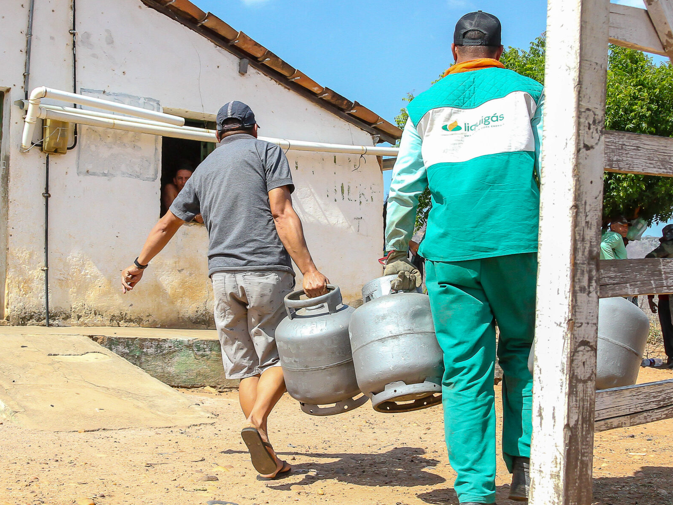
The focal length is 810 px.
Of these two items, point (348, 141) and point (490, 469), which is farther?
point (348, 141)

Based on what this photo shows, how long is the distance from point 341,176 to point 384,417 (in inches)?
186

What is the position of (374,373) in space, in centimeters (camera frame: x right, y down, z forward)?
(14, 47, 315)

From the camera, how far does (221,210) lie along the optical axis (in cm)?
400

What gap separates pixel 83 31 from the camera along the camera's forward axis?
8210 millimetres

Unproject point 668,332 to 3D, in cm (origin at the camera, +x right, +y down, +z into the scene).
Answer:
(401, 98, 1020)

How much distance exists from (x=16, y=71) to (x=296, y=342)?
5.65 m

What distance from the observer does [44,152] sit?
7.74m

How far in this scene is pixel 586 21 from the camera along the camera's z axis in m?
1.51

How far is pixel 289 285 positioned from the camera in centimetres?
398

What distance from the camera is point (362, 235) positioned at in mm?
10320

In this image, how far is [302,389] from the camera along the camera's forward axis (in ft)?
11.4

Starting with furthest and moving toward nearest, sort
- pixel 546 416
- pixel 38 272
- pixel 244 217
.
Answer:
pixel 38 272, pixel 244 217, pixel 546 416

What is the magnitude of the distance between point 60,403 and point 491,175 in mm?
3224

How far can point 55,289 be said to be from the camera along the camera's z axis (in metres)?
7.79

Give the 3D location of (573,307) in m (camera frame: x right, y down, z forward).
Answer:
(0.43, 0.10, 1.51)

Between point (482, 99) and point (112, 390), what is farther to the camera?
point (112, 390)

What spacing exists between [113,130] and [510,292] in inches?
244

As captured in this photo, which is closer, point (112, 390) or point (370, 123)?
point (112, 390)

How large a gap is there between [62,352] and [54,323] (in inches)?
73.9

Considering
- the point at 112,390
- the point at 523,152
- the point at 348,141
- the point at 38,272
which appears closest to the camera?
the point at 523,152

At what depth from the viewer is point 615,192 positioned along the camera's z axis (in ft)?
53.6

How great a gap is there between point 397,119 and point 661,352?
11.4m
